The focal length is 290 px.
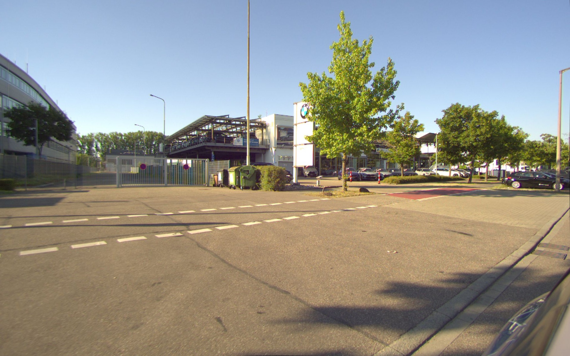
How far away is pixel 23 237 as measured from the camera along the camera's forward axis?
5.38m

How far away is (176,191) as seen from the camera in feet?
50.8

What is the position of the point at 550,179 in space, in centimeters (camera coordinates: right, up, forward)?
(2173, -39, 2375)

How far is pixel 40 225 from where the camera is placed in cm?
635

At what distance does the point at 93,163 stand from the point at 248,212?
52.7ft

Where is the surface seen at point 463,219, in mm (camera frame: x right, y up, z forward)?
(5286, -1265, 8528)

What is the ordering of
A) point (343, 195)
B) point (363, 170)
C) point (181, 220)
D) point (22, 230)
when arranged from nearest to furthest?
point (22, 230)
point (181, 220)
point (343, 195)
point (363, 170)

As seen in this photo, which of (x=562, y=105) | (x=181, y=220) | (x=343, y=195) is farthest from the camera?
(x=562, y=105)

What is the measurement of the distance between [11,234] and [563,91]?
29248 mm

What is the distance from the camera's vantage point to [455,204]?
39.6 ft

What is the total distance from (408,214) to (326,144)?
764 cm

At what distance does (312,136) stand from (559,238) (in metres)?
11.1

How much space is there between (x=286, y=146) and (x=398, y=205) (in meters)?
34.0

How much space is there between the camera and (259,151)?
150 feet

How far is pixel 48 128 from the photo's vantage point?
128 feet

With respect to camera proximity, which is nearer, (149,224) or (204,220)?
(149,224)

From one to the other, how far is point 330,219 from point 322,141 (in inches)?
345

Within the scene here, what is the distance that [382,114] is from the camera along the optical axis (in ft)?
47.6

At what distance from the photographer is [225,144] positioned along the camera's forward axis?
136 feet

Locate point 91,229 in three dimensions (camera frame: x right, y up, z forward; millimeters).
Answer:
(-3904, -1092, 6065)

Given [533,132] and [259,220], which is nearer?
[259,220]

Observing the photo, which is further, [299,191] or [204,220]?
[299,191]

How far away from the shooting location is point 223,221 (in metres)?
7.49
